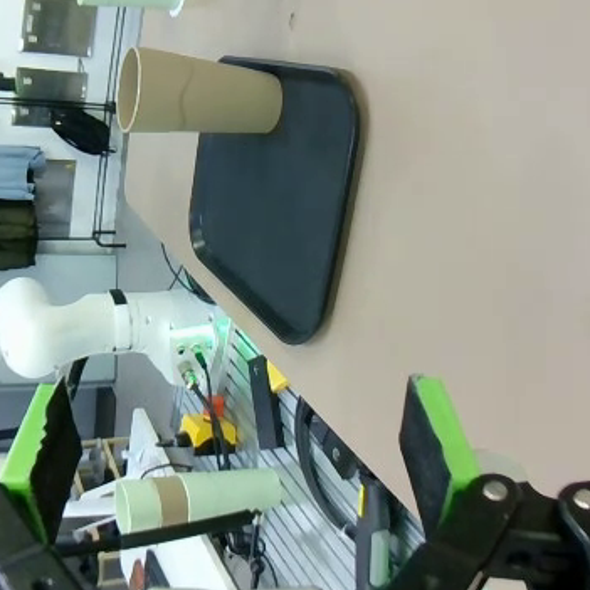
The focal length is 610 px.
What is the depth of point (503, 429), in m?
0.352
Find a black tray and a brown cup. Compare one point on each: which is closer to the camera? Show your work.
Black tray: at (269, 199), depth ≈ 64.5 cm
Brown cup: at (168, 91), depth ≈ 55.9 cm
Compare the depths: 55.9 < 64.5
Closer: brown cup
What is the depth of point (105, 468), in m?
3.503
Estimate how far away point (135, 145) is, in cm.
114.0
